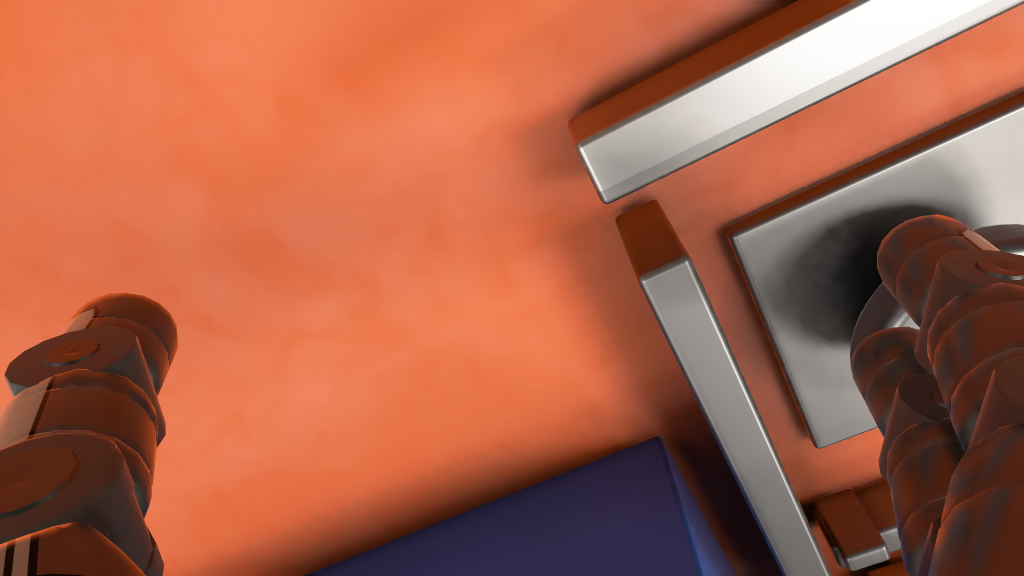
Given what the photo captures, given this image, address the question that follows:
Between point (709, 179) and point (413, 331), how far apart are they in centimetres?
11.1

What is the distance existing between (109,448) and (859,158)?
20.8cm

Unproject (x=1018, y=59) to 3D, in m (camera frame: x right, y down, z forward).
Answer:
(0.146, -0.066, 0.191)

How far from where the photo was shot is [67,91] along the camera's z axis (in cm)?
19.4

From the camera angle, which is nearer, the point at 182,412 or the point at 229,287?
the point at 229,287

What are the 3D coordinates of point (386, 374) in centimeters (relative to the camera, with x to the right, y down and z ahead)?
(-4.6, 3.1, 24.1)

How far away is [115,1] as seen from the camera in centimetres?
18.3

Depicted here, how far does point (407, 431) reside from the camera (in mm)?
254

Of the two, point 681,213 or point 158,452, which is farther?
point 158,452

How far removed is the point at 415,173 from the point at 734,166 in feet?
0.325

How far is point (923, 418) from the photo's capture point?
10.3 cm

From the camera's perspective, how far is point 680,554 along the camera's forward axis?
20.7cm

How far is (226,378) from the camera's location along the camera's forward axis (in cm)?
24.2

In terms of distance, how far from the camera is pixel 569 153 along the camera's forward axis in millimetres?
203

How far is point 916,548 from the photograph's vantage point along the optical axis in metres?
0.088

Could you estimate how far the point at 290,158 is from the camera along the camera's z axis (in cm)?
20.4

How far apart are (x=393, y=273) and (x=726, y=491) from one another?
161mm

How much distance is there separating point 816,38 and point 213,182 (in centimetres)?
17.6

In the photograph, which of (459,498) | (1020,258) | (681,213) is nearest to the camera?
(1020,258)

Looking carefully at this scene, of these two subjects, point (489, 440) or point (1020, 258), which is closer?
point (1020, 258)

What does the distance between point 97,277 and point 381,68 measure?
122 millimetres

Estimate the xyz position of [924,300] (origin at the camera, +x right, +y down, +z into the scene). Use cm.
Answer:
(6.5, 0.2, 10.4)

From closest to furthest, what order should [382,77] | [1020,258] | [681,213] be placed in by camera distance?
[1020,258]
[382,77]
[681,213]
